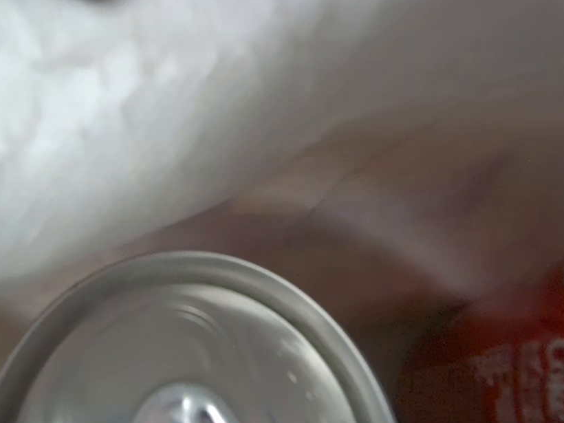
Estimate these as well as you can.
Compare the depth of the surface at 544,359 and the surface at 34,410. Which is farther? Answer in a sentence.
My answer is the surface at 544,359.
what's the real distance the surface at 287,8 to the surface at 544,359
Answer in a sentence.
My estimate is 7.4 cm.
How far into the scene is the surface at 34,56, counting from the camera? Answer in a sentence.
Its depth is about 3.8 cm.
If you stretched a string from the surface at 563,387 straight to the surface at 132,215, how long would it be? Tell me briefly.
Close to 7.3 cm.
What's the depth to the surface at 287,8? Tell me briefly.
Roughly 4.0 cm.
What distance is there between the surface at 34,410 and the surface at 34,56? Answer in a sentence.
My estimate is 4.6 cm.
